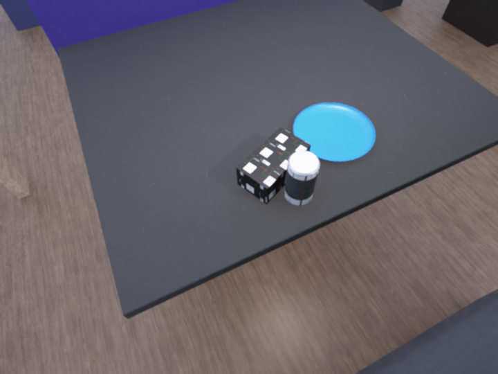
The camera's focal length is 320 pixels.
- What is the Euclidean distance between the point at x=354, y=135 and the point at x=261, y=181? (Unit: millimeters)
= 320
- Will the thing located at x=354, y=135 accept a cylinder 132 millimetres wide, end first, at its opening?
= yes
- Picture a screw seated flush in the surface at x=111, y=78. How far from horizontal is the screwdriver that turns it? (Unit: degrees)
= 90
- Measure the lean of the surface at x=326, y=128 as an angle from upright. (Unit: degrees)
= 90
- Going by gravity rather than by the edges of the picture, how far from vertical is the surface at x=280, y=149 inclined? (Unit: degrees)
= 90
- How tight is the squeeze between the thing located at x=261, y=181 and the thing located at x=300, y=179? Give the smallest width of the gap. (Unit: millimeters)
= 6
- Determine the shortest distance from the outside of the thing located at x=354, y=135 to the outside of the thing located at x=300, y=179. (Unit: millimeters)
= 80
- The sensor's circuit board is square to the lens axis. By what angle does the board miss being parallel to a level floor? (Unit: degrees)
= 35
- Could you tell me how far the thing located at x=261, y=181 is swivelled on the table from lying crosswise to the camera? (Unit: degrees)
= 49
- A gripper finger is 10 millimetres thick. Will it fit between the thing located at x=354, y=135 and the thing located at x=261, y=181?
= yes
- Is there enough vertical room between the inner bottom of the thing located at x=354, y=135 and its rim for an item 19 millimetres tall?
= no
